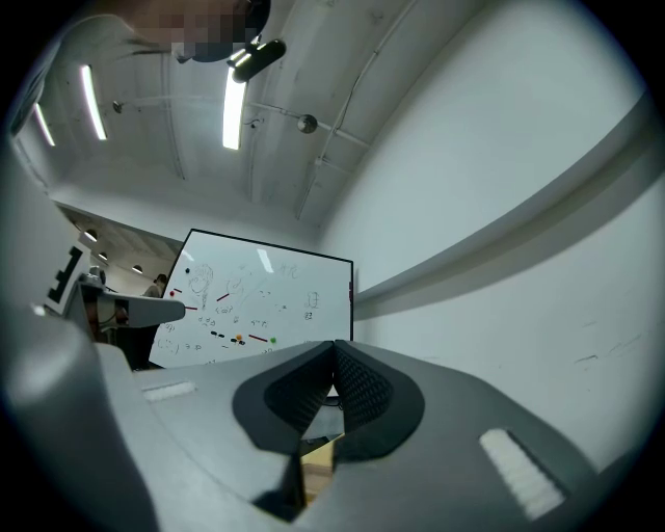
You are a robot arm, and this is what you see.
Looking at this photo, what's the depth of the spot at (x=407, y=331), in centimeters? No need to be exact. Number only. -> 77
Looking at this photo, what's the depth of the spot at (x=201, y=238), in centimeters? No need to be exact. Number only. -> 83
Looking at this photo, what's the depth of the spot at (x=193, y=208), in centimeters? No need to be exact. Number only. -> 203
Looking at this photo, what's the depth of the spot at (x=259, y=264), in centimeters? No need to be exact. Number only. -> 90
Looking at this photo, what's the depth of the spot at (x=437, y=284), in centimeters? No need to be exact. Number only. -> 67
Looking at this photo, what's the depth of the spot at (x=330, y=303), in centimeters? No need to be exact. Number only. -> 94
